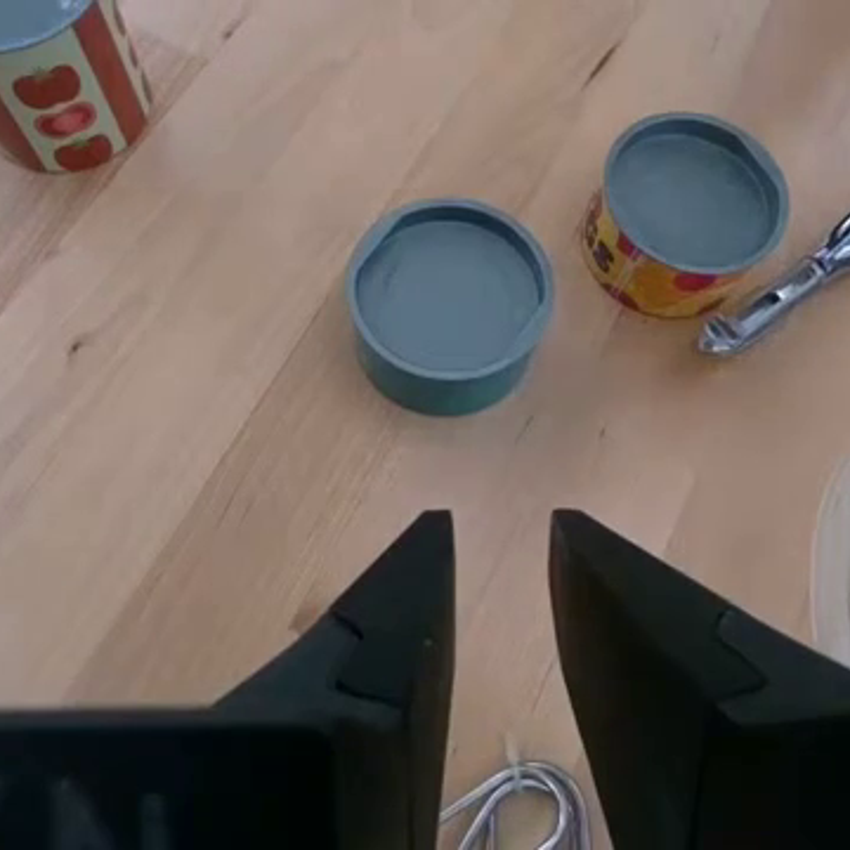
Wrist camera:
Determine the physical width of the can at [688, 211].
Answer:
Looks like 58 millimetres.
